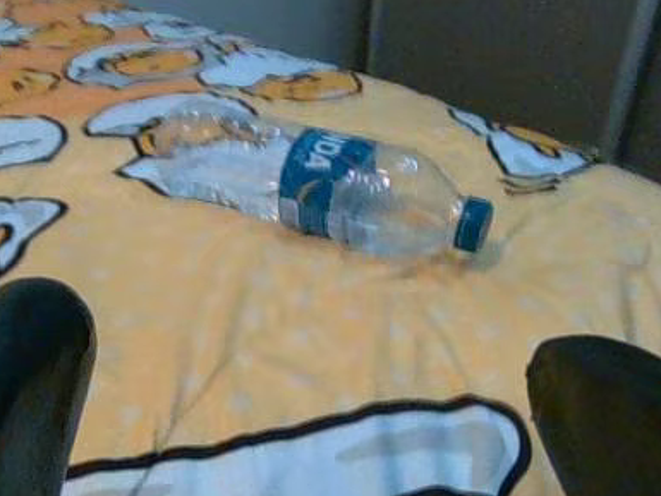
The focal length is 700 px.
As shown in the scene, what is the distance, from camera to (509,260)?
1.303ft

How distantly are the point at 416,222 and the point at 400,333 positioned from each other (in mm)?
78

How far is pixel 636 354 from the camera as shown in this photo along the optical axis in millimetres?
92

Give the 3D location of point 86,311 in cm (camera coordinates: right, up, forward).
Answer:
(-3.5, -0.9, 9.7)

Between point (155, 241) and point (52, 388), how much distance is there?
30.9 centimetres

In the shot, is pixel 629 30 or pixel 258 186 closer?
pixel 258 186

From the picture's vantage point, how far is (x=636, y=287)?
394 mm

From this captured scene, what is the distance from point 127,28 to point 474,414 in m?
0.786

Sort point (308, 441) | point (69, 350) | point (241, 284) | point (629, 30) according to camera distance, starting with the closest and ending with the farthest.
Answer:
point (69, 350) < point (308, 441) < point (241, 284) < point (629, 30)

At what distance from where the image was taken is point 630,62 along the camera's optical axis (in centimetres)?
117.9

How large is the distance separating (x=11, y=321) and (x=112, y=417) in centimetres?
19.8

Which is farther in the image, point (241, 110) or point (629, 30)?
point (629, 30)

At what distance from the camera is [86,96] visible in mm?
631

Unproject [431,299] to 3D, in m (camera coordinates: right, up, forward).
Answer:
(0.050, -0.027, 0.358)

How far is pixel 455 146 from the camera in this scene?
543 millimetres

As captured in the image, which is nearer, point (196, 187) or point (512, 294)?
point (512, 294)

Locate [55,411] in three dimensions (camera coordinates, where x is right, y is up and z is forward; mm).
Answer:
(-34, -20, 83)

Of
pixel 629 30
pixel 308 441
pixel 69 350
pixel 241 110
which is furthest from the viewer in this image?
pixel 629 30

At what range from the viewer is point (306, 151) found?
39.6 centimetres

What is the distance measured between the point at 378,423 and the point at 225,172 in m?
0.234

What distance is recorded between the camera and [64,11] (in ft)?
3.386

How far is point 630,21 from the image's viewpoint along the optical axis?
3.816 ft

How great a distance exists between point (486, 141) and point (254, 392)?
0.342m
